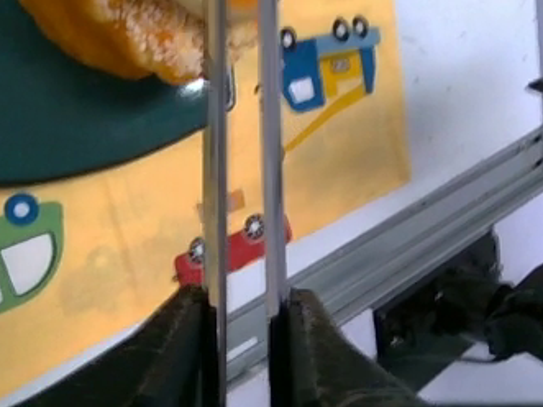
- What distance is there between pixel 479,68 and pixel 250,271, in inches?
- approximately 13.2 in
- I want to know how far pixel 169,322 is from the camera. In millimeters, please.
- approximately 120 mm
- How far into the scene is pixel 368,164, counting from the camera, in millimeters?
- approximately 537 mm
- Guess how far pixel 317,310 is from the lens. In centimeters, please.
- approximately 12.8 cm
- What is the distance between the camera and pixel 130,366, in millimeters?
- approximately 96 mm
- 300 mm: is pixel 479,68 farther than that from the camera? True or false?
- true
